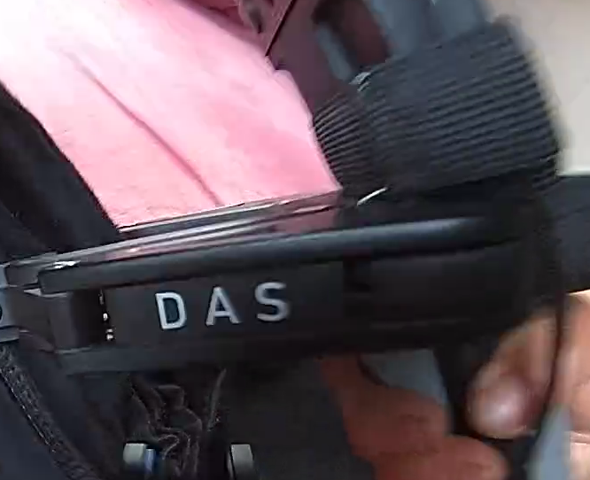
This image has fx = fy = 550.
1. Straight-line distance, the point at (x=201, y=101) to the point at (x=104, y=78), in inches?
7 in
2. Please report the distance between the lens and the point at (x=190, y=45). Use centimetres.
That's 94 cm.
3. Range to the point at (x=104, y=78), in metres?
It's about 0.60 m away.
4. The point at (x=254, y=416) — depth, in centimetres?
I'd estimate 24 cm.
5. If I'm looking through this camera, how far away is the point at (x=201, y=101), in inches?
30 in or so.
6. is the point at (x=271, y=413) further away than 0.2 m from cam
Yes.
